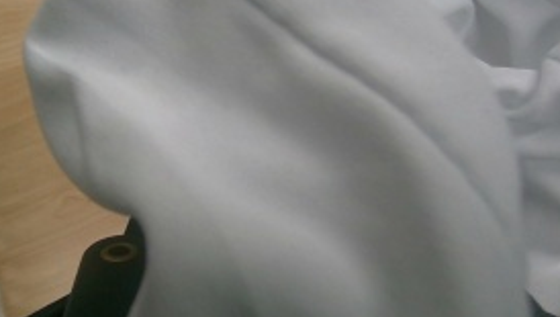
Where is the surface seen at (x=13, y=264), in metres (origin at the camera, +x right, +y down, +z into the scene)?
(-0.135, 0.054, 0.210)

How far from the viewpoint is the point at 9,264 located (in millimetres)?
209

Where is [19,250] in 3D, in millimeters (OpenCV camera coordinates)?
(-134, 48, 213)

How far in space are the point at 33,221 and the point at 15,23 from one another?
0.478 ft

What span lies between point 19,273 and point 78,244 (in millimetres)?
31

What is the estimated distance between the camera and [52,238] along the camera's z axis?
22.1 cm

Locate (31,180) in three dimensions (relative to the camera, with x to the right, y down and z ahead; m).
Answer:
(-0.138, 0.013, 0.232)

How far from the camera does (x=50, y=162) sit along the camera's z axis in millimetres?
239

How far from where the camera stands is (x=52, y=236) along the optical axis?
8.71 inches

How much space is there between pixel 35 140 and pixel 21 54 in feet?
0.220

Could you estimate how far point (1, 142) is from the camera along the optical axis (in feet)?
0.779

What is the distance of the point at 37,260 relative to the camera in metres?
0.214

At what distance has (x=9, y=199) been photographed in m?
0.224

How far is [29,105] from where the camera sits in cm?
25.3

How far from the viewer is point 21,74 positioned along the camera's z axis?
26.2 centimetres
